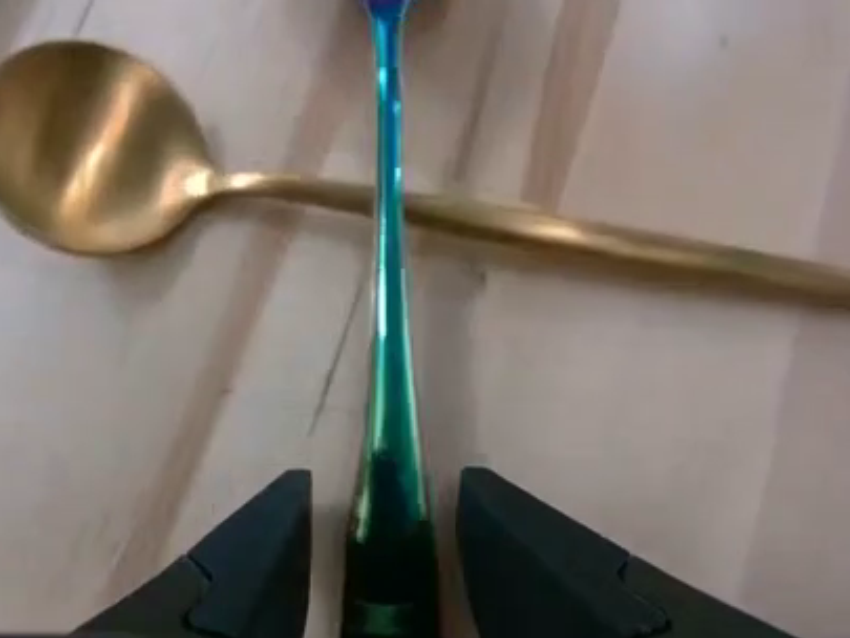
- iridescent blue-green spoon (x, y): x=385, y=399
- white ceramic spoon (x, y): Not in frame
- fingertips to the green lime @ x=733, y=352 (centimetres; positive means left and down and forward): Not in view
